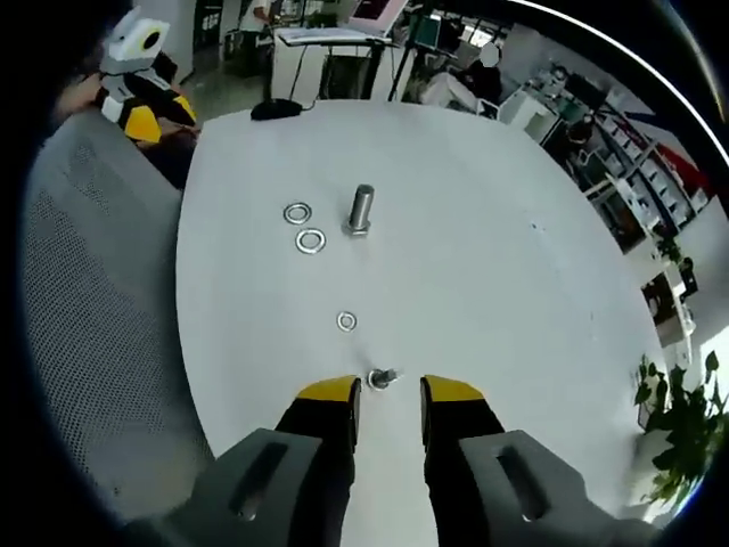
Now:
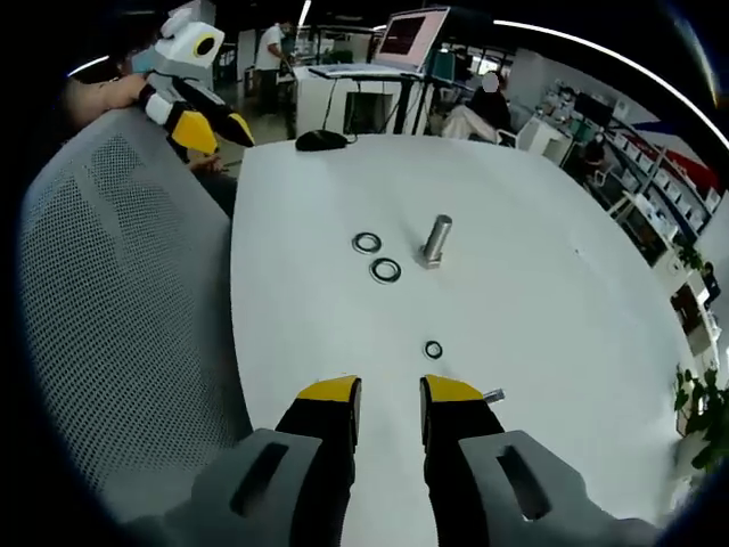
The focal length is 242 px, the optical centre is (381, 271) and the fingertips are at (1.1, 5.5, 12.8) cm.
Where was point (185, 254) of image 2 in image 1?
[135, 234]
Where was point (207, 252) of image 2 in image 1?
[158, 228]
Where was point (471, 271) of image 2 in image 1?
[400, 243]
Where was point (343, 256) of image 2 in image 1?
[272, 228]
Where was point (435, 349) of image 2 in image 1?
[349, 320]
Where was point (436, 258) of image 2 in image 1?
[362, 228]
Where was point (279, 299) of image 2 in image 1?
[212, 271]
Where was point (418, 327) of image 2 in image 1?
[334, 299]
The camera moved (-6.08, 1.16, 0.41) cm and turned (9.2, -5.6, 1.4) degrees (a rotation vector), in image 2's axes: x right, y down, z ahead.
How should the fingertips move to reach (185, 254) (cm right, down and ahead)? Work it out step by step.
Same point in image 1: (135, 234)
Lens distortion: too large to triangulate
Depth ≈ 19.7 cm
Right of the camera ≈ -21.3 cm
Down from the camera ≈ -1.8 cm
From the fingertips = (right, down, depth) - fingertips = (-21.3, -1.8, 19.7) - (1.1, 5.5, 12.8) = (-22.4, -7.3, 6.9) cm
Would closing now pinch that exact spot? no
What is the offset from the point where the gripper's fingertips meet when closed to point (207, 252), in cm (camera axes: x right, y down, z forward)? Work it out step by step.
Same point in image 1: (158, 228)
Lens distortion: too large to triangulate
Depth ≈ 24.1 cm
Right of the camera ≈ -21.4 cm
Down from the camera ≈ -2.3 cm
From the fingertips = (right, down, depth) - fingertips = (-21.4, -2.3, 24.1) - (1.1, 5.5, 12.8) = (-22.5, -7.8, 11.3) cm
Would closing now pinch that exact spot? no
